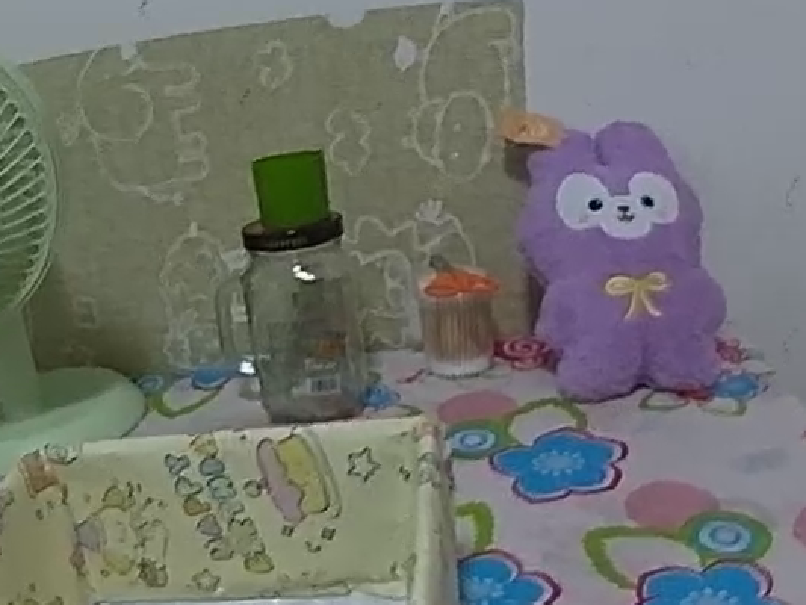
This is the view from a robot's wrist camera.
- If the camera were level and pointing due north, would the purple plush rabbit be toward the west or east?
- East.
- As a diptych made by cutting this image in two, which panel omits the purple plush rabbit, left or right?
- Left.
